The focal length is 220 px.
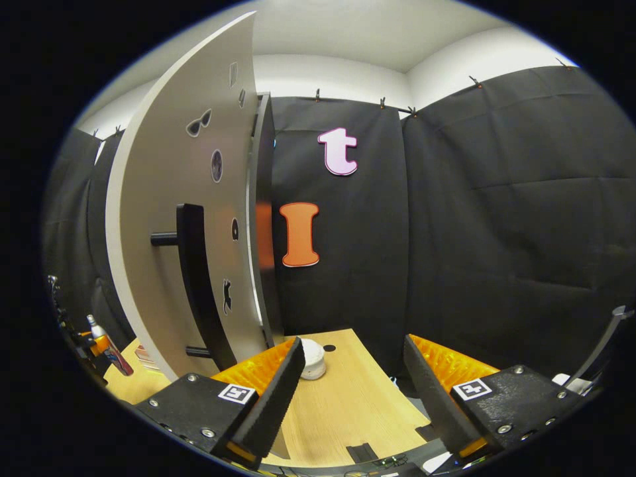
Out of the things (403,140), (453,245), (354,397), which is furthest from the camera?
(403,140)

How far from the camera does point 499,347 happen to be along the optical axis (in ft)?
0.516

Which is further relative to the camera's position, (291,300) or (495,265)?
(291,300)

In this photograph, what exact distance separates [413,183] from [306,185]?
0.572ft

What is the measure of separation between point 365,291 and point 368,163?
0.762 feet

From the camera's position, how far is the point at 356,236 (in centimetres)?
31.5

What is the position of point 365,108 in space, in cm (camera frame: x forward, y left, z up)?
(30.1, -7.2, 26.0)

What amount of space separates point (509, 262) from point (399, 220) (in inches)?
7.42

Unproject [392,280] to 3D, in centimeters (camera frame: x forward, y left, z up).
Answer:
(32.6, -12.2, -7.9)

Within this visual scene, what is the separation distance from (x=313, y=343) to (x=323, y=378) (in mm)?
53

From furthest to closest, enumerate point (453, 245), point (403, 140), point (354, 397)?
point (403, 140) → point (453, 245) → point (354, 397)

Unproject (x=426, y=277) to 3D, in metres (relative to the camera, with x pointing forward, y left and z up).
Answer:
(0.294, -0.169, -0.069)

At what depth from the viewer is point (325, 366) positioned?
0.210m

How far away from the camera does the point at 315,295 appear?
0.312 m

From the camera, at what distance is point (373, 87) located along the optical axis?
16.12 inches

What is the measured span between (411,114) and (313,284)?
0.387m

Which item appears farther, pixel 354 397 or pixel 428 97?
pixel 428 97

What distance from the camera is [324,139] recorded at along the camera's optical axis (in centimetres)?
29.4

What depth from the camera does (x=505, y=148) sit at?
0.500 feet

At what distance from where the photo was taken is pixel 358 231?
0.315 meters

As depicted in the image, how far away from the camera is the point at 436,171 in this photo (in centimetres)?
26.6

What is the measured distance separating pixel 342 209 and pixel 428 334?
0.903 ft

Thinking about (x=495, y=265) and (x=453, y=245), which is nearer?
(x=495, y=265)
